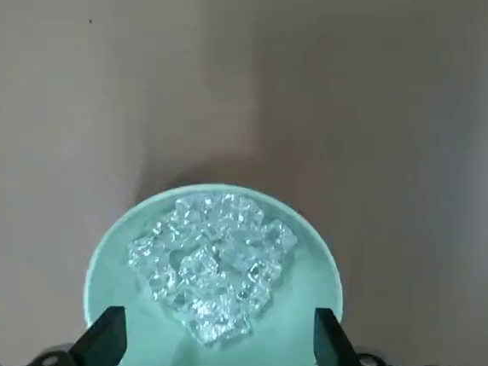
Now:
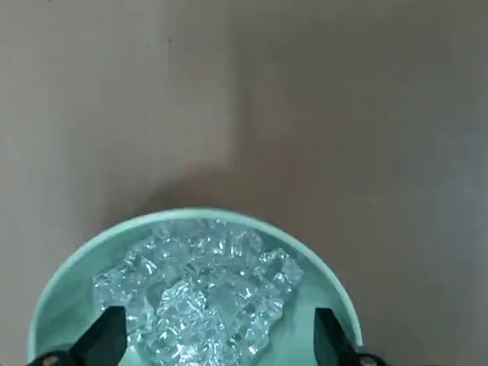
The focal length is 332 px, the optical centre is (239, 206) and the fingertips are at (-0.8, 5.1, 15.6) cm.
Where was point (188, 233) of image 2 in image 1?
[205, 205]
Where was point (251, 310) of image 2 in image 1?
[255, 272]
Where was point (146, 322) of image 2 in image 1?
[169, 283]
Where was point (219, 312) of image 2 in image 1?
[229, 274]
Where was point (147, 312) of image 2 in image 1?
[170, 274]
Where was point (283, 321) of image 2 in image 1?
[282, 281]
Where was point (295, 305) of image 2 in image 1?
[291, 270]
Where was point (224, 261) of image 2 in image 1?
[236, 229]
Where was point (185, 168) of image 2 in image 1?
[208, 152]
